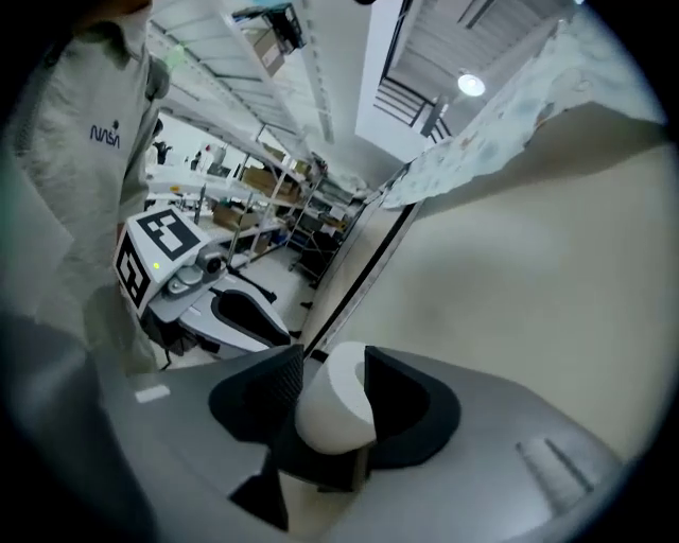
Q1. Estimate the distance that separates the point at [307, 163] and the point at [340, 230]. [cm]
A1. Close to 141.7 centimetres.

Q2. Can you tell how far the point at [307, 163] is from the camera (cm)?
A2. 226.6 centimetres from the camera.

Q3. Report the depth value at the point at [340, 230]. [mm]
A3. 3236 millimetres.

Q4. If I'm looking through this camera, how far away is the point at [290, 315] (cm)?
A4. Its depth is about 175.7 centimetres.

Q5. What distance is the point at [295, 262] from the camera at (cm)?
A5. The camera is 269.7 centimetres from the point at [295, 262].

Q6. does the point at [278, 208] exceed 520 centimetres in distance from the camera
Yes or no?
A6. No

